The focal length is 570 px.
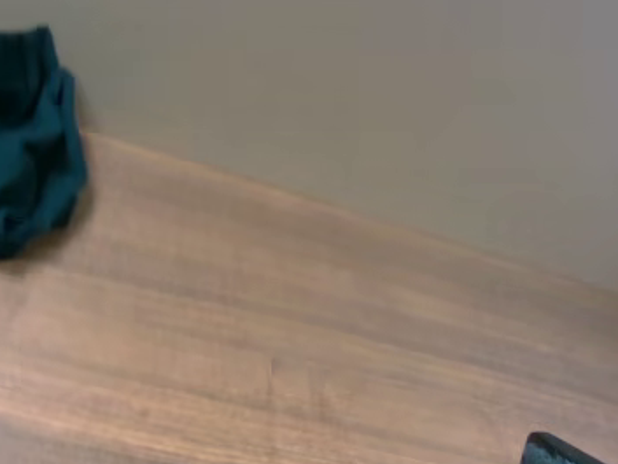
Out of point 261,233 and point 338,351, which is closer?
point 338,351

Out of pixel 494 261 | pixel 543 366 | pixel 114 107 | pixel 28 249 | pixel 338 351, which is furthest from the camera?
pixel 494 261

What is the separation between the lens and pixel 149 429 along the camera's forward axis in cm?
29.0

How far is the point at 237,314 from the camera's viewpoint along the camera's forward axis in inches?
16.01

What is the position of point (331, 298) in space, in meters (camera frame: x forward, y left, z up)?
(0.477, -0.018, -0.056)

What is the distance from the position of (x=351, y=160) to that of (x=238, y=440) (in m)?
0.37

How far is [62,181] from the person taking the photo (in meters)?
0.41

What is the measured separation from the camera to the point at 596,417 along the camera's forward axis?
1.560ft

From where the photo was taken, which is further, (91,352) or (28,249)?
(28,249)

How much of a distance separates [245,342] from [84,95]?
32.9 cm

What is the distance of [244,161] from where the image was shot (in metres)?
0.61

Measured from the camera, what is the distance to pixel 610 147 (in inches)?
25.21

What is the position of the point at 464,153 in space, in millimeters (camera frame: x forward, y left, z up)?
(627, -163, 83)

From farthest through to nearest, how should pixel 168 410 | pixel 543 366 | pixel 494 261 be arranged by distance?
pixel 494 261, pixel 543 366, pixel 168 410

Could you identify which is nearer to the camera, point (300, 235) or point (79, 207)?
point (79, 207)

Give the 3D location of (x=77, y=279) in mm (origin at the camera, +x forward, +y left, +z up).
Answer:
(370, 157, -32)

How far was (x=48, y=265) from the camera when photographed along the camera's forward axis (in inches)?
14.59

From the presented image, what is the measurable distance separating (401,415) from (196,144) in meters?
0.35

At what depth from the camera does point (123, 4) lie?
0.52m

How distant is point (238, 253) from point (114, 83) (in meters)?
0.22

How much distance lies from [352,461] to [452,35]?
408 millimetres

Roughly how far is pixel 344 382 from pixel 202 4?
1.187 feet

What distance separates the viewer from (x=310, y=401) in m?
0.36
